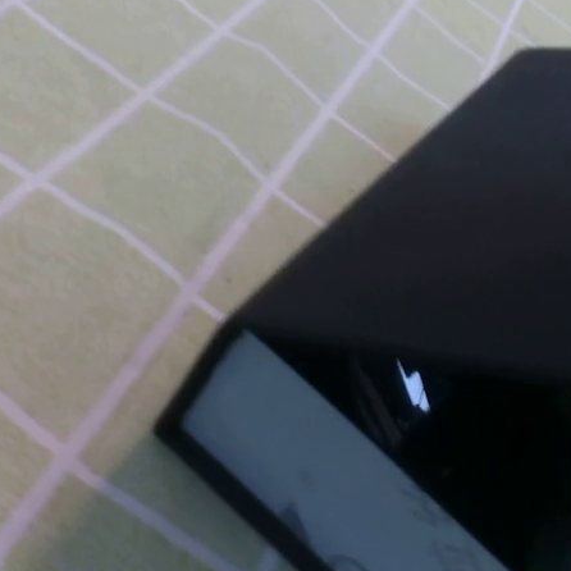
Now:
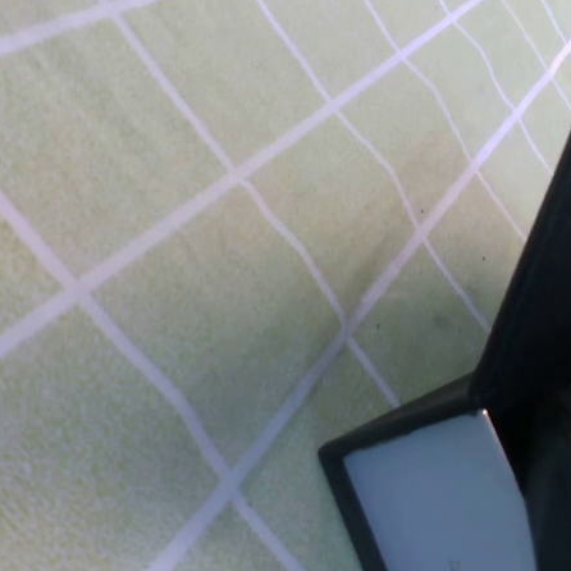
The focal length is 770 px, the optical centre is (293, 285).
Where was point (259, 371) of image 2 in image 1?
[84, 348]
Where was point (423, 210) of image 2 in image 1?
[268, 164]
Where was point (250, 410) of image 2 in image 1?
[78, 384]
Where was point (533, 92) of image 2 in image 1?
[391, 25]
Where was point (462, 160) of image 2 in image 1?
[312, 108]
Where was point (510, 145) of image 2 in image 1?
[369, 80]
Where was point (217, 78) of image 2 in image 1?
[2, 102]
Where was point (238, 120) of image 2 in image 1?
[33, 133]
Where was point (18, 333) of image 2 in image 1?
out of view
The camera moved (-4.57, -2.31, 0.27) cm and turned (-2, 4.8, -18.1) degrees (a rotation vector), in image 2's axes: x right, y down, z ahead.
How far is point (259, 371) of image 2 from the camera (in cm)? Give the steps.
Same point in image 1: (84, 348)
Lens distortion: small
Corrected for the turn = (84, 348) rotated by (2, -4.8, 18.1) degrees = (9, 243)
Disparity in x = 9 - 259 = -250 px
Pixels from centre = 9 - 293 = -284 px
Depth = (focal length · move right - pixels from centre · move ahead) / disparity = (770 · (-4.57) - (-284) · 0.27) / (-250) = (-3518.9 - (-76.68)) / (-250) = -3442.22 / (-250) = 13.8 cm
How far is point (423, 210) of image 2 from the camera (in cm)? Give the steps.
Same point in image 1: (268, 164)
Lens distortion: small
Corrected for the turn = (268, 164) rotated by (2, -4.8, 18.1) degrees = (247, 124)
Disparity in x = 247 - 423 = -176 px
Pixels from centre = 247 - 293 = -46 px
Depth = (focal length · move right - pixels from centre · move ahead) / disparity = (770 · (-4.57) - (-46) · 0.27) / (-176) = (-3518.9 - (-12.42)) / (-176) = -3506.48 / (-176) = 19.9 cm
